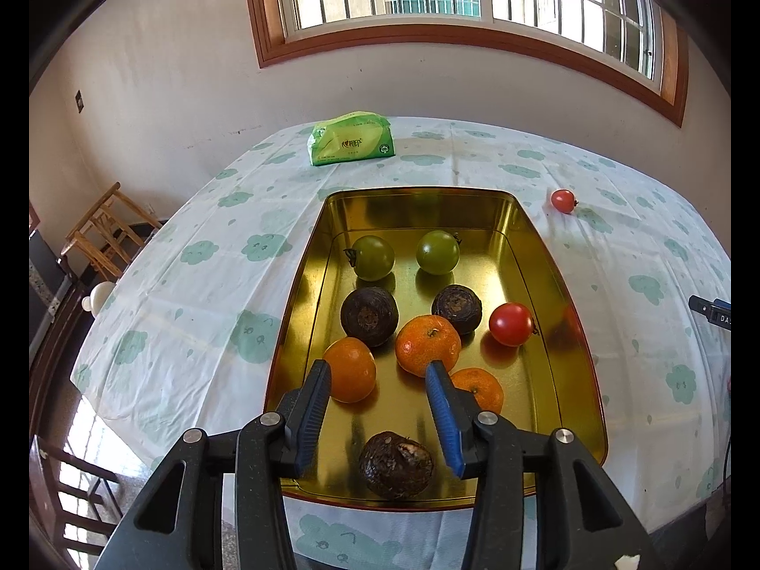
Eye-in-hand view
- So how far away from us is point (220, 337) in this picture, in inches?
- 8.0 in
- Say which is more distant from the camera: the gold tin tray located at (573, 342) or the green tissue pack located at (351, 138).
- the green tissue pack
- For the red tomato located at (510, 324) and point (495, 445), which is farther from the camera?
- the red tomato located at (510, 324)
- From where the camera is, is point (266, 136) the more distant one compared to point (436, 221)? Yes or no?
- yes
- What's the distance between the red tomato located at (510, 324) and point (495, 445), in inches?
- 4.6 in
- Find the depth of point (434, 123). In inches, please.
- 20.1 in
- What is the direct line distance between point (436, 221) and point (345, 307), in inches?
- 5.3 in
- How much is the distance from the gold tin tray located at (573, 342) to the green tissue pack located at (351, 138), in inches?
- 15.6 in
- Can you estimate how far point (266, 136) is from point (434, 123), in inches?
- 28.3 in
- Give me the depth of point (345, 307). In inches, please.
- 7.2 in
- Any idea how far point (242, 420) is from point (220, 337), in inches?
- 3.2 in
